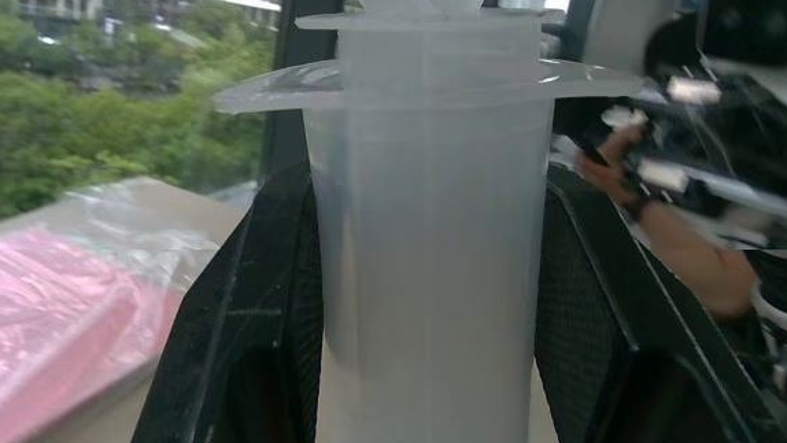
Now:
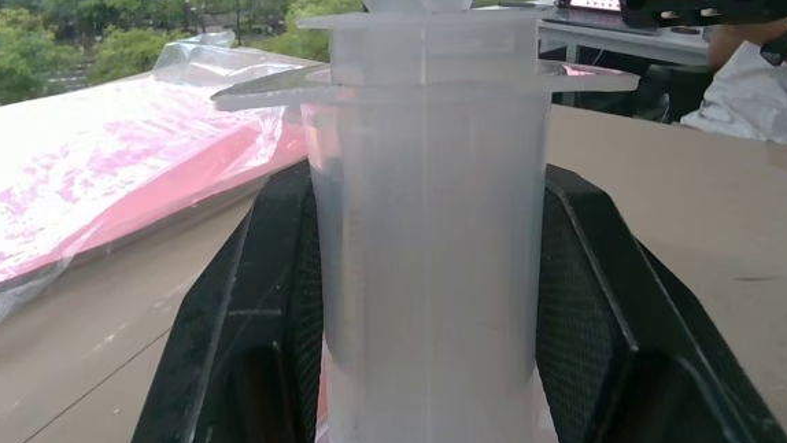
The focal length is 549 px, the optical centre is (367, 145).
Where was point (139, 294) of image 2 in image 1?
out of view
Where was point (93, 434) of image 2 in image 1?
out of view
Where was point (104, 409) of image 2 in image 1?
out of view
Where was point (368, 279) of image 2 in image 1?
moved
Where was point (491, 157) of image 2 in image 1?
moved
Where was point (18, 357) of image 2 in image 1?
out of view
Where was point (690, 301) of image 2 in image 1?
on the gripper
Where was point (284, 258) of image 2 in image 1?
on the gripper
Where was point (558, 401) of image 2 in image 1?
on the gripper
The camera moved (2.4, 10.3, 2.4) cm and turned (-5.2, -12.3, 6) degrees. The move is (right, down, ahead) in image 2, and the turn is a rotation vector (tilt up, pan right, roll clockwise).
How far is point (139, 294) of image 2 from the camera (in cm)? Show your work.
In image 1: out of view, so can't triangulate
Estimated depth ≈ 29.0 cm
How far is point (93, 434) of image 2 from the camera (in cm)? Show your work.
In image 1: out of view, so can't triangulate
Estimated depth ≈ 21.1 cm
